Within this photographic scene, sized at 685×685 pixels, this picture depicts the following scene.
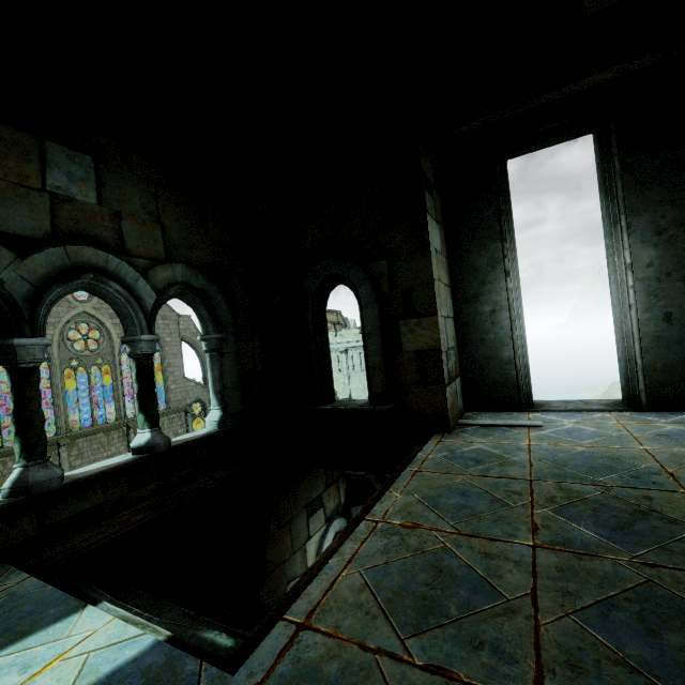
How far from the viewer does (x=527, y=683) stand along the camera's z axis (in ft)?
3.95

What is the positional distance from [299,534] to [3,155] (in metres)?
5.51

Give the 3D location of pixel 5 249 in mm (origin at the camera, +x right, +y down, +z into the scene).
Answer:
(-2584, -711, 2629)

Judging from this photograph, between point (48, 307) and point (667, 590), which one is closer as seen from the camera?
point (667, 590)

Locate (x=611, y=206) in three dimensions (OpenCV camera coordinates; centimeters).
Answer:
(352, -178, 448)

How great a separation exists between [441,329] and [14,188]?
4.36 meters

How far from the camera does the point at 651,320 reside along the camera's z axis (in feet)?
14.0

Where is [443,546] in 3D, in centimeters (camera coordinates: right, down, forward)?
(60, 121, 203)

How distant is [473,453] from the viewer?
352 centimetres

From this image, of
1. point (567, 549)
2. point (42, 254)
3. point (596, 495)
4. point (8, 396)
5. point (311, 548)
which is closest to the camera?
point (567, 549)

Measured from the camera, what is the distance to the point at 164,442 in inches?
140

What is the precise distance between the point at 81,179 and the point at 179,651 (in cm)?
373

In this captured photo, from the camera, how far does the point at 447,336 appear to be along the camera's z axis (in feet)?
15.4

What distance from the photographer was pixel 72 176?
3.11 m

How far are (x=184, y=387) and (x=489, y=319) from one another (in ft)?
115

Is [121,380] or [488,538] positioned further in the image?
[121,380]

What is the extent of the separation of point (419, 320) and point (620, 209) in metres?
2.92

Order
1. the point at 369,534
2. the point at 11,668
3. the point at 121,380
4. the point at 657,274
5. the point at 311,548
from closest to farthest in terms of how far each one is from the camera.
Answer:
1. the point at 11,668
2. the point at 369,534
3. the point at 657,274
4. the point at 311,548
5. the point at 121,380

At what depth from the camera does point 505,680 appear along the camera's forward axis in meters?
1.22

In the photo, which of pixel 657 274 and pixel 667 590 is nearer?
pixel 667 590

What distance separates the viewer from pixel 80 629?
1.68 meters

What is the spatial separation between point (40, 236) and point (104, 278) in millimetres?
542

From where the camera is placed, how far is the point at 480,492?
265cm
